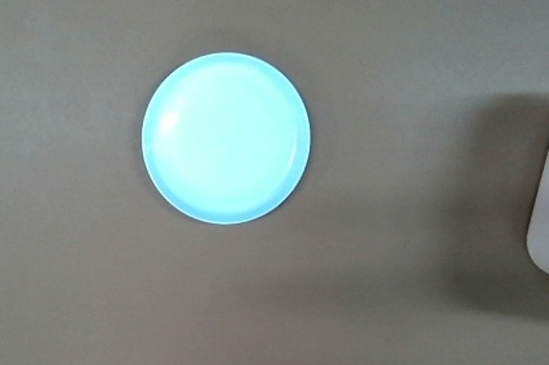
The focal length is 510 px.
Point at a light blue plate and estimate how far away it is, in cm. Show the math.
Pixel: (227, 124)
Opposite edges: (226, 53), (226, 224)
Size in the image = 224 - 53 = 171 px
Actual size ≈ 18.5 cm
Distance = focal length × actual size / size in the image = 510 × 18.5 / 171 = 55.2 cm
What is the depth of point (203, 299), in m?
0.610
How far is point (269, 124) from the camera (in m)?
0.562
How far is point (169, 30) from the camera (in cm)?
55.0
